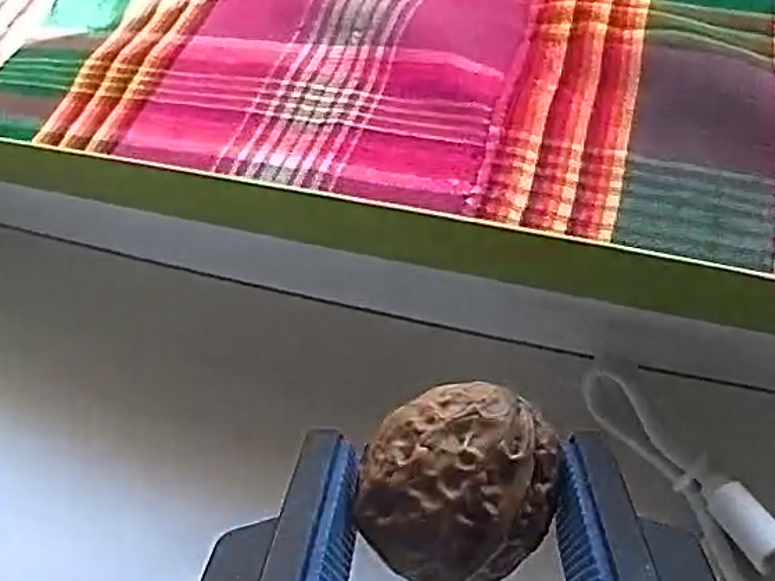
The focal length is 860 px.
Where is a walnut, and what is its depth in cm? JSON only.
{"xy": [465, 466], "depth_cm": 10.7}
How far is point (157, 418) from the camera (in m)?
0.16
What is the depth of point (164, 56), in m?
0.24
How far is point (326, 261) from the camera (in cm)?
16.3
